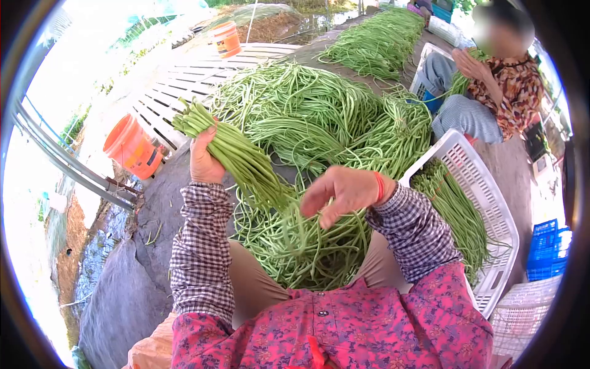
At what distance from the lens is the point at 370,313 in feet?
0.684

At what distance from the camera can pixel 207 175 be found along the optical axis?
0.299m

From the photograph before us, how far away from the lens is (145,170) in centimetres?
93.6

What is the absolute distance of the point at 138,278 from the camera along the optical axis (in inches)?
26.17

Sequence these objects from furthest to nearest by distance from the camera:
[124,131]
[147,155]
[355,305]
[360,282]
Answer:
[147,155] > [124,131] > [360,282] > [355,305]

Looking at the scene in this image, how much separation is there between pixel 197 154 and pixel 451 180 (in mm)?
827

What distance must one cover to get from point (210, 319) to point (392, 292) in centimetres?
26.5

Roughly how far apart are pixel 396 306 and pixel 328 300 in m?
0.114

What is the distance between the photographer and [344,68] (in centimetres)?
113.7

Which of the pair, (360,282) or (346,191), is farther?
(360,282)

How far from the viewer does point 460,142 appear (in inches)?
19.40

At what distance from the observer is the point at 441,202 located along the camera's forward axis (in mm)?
515

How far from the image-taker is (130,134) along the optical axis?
75.3cm

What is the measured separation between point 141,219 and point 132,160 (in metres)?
0.355

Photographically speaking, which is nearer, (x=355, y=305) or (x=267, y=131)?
(x=355, y=305)

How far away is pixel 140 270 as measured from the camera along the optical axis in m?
0.697

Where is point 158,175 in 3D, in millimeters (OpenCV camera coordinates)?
(-831, -50, 982)

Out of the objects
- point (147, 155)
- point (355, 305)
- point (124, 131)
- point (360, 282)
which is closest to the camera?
point (355, 305)

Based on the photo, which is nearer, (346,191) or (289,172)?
(346,191)

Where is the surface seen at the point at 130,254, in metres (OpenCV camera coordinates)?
(-0.980, 0.438, 0.781)

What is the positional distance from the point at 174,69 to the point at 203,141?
9.245 ft

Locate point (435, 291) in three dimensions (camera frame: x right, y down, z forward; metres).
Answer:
(0.203, 0.151, 0.170)

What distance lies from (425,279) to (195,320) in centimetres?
32.8
